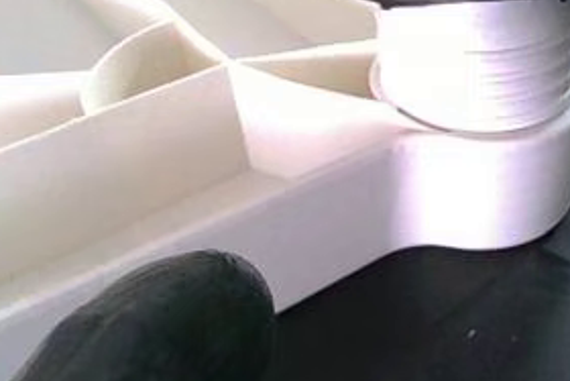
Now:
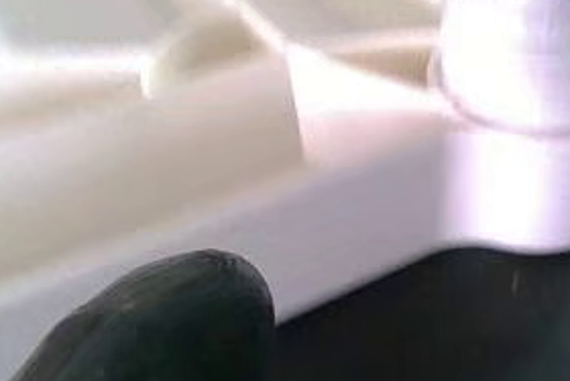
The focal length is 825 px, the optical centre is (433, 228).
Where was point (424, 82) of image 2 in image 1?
[368, 92]
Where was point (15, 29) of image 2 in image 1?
out of view
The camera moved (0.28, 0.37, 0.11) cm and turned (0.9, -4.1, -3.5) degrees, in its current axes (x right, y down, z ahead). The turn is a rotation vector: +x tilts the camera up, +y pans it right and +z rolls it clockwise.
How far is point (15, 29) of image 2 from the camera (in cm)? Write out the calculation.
In image 1: out of view, so can't triangulate
Depth ≈ 25.1 cm
